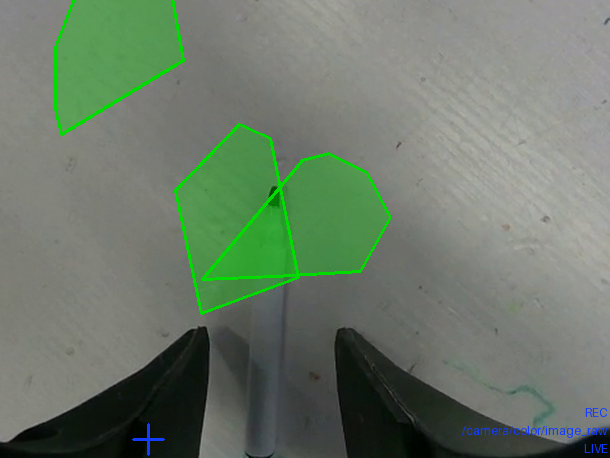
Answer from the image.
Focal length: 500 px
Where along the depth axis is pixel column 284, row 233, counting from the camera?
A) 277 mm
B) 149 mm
B) 149 mm
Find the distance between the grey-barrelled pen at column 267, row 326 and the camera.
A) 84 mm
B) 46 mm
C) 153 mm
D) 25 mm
C) 153 mm
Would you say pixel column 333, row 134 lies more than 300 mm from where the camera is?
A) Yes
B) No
B) No
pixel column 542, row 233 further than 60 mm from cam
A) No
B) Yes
B) Yes
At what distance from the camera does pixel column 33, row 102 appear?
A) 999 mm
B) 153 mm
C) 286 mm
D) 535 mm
B) 153 mm
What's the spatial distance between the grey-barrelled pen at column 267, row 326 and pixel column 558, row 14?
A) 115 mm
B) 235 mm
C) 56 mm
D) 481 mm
A) 115 mm
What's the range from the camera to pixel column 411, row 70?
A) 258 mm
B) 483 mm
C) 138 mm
C) 138 mm
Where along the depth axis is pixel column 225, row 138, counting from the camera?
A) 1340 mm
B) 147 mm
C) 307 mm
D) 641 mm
B) 147 mm
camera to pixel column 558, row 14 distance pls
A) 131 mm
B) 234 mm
A) 131 mm
